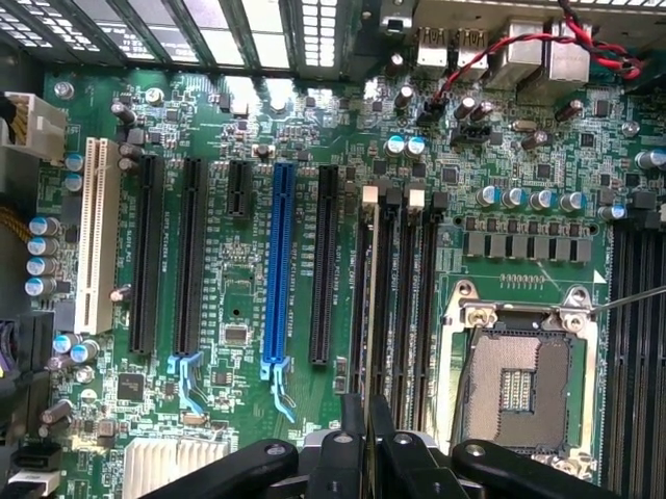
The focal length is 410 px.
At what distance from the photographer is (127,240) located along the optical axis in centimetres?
19.0

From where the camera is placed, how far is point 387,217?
19.0 cm

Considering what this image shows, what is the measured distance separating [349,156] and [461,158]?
54 mm

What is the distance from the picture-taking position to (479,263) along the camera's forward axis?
19.6cm

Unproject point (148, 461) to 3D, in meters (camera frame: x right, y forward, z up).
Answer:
(-0.084, 0.185, -0.094)

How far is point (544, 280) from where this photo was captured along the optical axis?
0.196m

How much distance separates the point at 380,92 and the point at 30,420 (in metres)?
0.218

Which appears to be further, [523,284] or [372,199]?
[523,284]

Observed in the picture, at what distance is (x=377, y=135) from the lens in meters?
0.196

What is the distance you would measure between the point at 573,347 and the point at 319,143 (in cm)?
15.7

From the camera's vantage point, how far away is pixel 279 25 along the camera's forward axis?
154 mm

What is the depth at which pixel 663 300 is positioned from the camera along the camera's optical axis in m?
0.196

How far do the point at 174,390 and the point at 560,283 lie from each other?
19.1cm

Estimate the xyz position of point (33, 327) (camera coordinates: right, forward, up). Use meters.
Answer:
(-0.131, 0.178, -0.033)

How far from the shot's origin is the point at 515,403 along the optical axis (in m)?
0.194

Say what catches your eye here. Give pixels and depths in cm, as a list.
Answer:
- open processor socket (521, 373): 19.5 cm

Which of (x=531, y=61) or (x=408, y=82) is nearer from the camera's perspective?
(x=531, y=61)
